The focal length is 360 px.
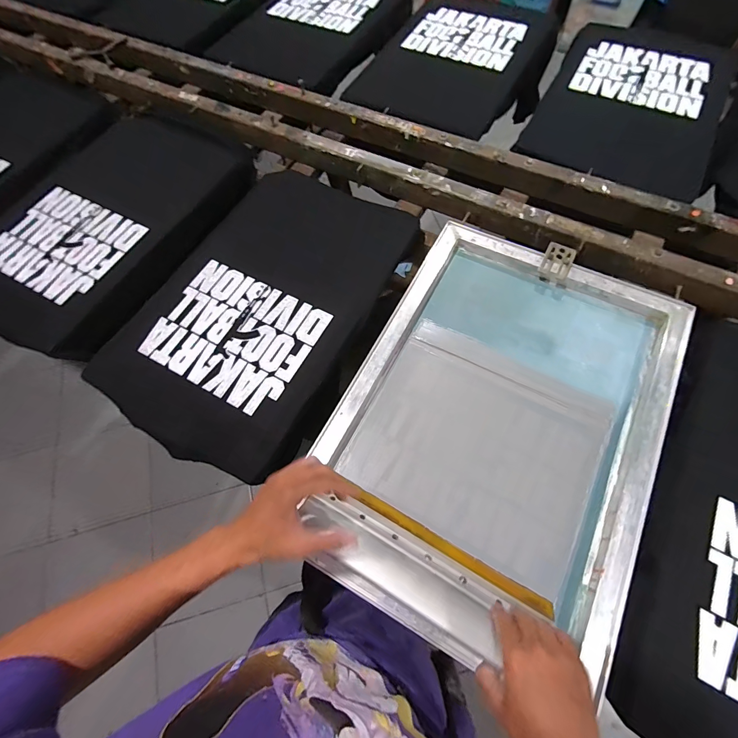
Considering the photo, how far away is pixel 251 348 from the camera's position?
2.228 ft

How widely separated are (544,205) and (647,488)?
24.21 inches

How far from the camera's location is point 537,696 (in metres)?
0.331

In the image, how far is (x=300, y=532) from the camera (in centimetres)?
39.0

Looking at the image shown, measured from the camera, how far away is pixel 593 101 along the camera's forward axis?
91.4 centimetres

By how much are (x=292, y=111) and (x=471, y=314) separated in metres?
0.772

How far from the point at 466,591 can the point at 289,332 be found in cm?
50.4

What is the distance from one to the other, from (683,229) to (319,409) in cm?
79.6

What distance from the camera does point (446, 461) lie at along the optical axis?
57.9 centimetres

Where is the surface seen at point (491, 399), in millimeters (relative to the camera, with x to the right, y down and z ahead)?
(205, 52, 603)

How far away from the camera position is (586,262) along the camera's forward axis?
2.257ft

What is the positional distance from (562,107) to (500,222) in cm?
46.1

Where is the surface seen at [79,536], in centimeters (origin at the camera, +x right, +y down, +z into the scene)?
(-113.5, 65.8, 141.7)

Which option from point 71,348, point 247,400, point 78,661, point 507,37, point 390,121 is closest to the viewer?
point 78,661

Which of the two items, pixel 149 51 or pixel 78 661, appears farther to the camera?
pixel 149 51

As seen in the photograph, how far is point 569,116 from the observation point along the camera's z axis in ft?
2.959

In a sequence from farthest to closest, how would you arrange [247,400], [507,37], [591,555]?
[507,37] > [247,400] > [591,555]

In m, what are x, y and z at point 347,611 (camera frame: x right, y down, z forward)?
(-0.032, 0.358, 0.531)

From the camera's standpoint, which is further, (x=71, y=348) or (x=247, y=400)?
(x=71, y=348)

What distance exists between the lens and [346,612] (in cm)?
52.7

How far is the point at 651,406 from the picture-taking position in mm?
571

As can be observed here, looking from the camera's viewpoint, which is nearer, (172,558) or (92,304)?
(172,558)

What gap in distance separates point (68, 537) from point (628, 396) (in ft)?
6.286
